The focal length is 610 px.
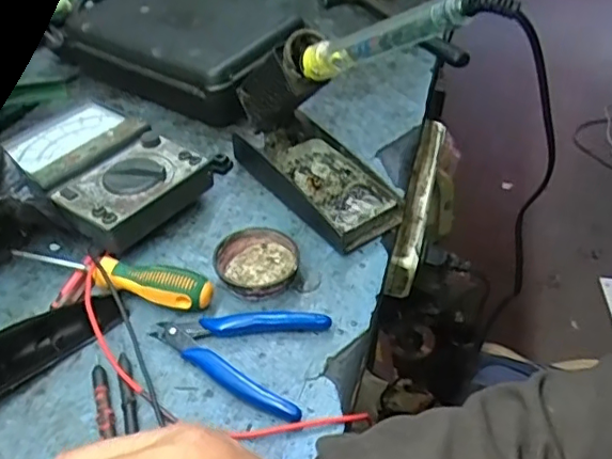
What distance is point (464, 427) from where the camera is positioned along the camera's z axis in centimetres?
31.2

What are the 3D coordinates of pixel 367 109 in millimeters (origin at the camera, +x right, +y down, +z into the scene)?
(65, -126, 637)

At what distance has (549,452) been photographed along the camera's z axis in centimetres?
30.2

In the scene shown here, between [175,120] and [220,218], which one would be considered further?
[175,120]

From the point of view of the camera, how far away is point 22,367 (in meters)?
0.402

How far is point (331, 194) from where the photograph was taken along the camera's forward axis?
0.518m

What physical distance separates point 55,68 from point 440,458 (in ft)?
2.069

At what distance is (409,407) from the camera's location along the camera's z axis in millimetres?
1235

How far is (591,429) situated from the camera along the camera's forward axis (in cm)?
31.7

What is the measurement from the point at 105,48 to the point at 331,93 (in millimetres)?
246

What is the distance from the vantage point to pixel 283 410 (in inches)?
14.71

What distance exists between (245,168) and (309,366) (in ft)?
0.721

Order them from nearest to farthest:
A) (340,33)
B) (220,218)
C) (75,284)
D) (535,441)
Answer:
(535,441)
(75,284)
(220,218)
(340,33)

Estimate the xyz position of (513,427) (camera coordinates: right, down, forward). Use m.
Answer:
(0.108, 0.104, 0.317)

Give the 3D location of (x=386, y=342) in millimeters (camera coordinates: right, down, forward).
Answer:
(170, 239, 1288)

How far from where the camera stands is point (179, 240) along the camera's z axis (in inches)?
19.65

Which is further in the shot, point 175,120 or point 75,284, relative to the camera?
point 175,120

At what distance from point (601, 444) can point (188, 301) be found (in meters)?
0.269

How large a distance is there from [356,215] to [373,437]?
23.7 cm

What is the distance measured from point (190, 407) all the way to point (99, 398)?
58 mm

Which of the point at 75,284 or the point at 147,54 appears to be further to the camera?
the point at 147,54

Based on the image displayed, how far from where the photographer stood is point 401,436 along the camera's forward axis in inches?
12.14

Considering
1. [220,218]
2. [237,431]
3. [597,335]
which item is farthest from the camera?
[597,335]
